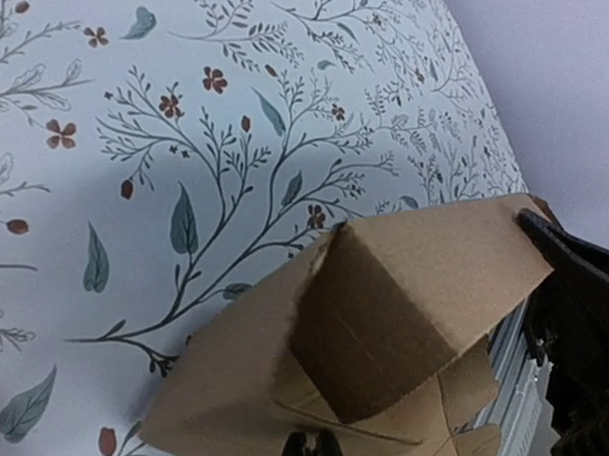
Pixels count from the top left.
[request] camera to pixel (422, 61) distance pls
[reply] 44.9 centimetres from the camera.
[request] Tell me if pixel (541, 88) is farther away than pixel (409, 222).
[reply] yes
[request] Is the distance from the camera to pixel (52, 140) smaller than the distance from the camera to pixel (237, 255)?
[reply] yes
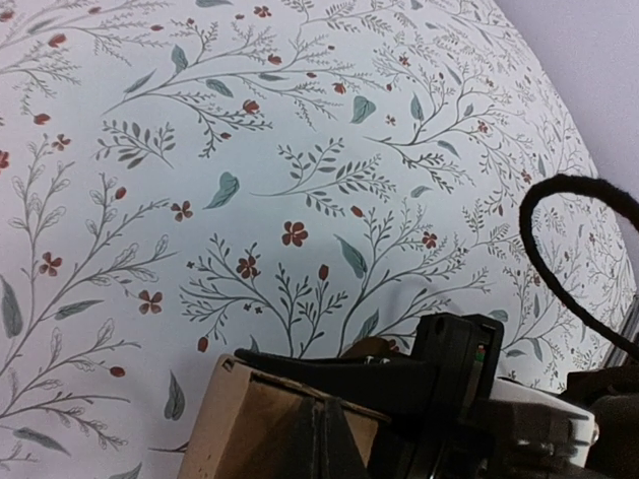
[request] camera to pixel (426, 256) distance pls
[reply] 24.4 centimetres from the camera.
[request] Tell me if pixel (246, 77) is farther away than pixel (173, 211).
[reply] yes
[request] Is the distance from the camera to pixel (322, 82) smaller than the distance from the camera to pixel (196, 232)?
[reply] no
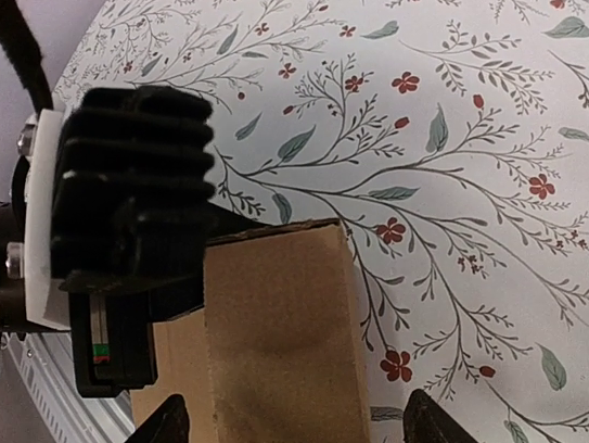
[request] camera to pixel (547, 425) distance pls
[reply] 13.6 centimetres from the camera.
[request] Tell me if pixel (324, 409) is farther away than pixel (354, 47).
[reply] no
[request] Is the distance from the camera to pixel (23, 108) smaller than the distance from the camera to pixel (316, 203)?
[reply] no
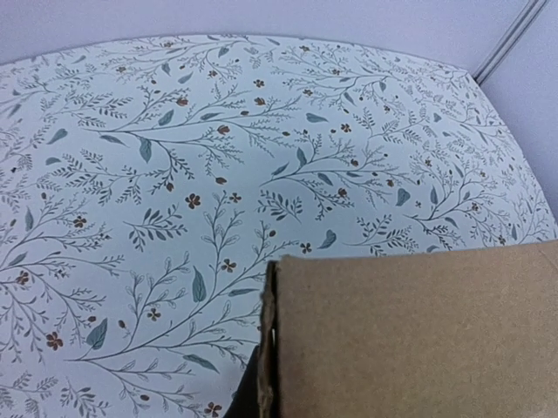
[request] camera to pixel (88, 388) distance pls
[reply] 19.9 centimetres from the camera.
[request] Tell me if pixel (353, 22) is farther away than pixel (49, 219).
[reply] yes
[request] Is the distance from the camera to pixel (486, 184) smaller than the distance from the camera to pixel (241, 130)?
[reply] no
